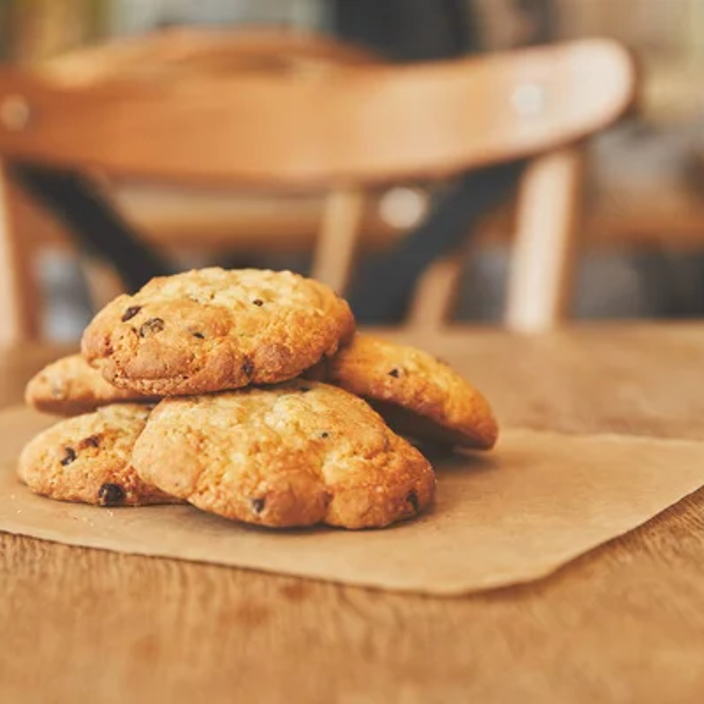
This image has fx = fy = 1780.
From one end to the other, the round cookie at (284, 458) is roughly 3 inches.
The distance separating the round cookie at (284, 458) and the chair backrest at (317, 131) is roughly 19 inches.
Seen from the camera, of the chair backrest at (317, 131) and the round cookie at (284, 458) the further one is the chair backrest.
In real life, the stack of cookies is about 5 inches long.
